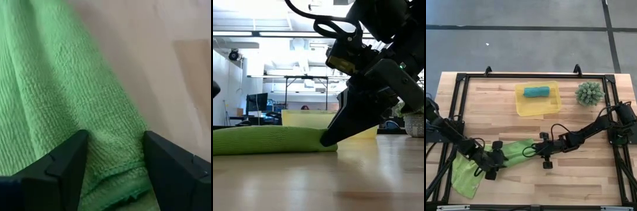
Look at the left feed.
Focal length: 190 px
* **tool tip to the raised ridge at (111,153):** 1 cm
